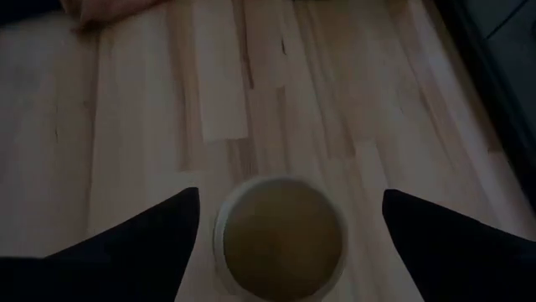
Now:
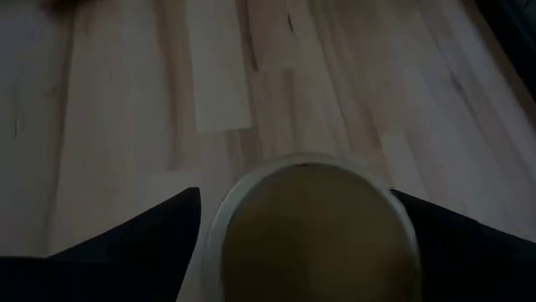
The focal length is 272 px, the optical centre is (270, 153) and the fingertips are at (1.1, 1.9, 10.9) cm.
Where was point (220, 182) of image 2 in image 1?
[221, 182]
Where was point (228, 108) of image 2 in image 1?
[228, 121]
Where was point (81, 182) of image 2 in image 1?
[110, 180]
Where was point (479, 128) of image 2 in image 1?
[438, 135]
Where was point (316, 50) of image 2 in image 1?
[304, 70]
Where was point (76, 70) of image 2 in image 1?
[103, 86]
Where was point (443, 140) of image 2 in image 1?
[407, 146]
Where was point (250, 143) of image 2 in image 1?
[246, 150]
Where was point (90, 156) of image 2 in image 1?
[116, 159]
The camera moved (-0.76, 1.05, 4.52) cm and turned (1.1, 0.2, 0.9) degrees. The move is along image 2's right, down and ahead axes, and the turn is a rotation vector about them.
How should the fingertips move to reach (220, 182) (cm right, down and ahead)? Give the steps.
In image 1: (221, 182)
Lens distortion: small
Without the rotation = (221, 182) rotated by (-1.1, -0.2, -0.9) degrees = (220, 188)
Parallax in y = 188 − 182 = 6 px, too small to triangulate
Depth ≈ 19.2 cm
Right of the camera = (x − centre x) × depth ÷ focal length = (220 − 270) × 19.2 ÷ 272 = -3.5 cm
Down from the camera = (y − centre y) × depth ÷ focal length = (182 − 153) × 19.2 ÷ 272 = 2.0 cm
From the fingertips = (right, down, depth) − fingertips = (-3.5, 2.0, 19.2) − (1.1, 1.9, 10.9) = (-4.6, 0.1, 8.3) cm
Would the fingertips close on that exact spot? no
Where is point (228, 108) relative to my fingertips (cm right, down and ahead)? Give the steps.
In image 1: (228, 121)
Lens distortion: small
Without the rotation = (228, 121) rotated by (-1.1, -0.2, -0.9) degrees = (227, 127)
Parallax in y = 127 − 108 = 19 px
Pixels from centre = 127 − 153 = -26 px
Depth = (focal length × move down − pixels from centre × move ahead) ÷ parallax = (272 × 1.05 − (-26) × 4.52) ÷ 19 = (285.6 − (-117.52)) ÷ 19 = 403.12 ÷ 19 = 21.2 cm
Right of the camera = (x − centre x) × depth ÷ focal length = (228 − 270) × 21.2 ÷ 272 = -3.3 cm
Down from the camera = (y − centre y) × depth ÷ focal length = (108 − 153) × 21.2 ÷ 272 = -3.5 cm
From the fingertips = (right, down, depth) − fingertips = (-3.3, -3.5, 21.2) − (1.1, 1.9, 10.9) = (-4.4, -5.4, 10.3) cm
Would the fingertips close on that exact spot? no
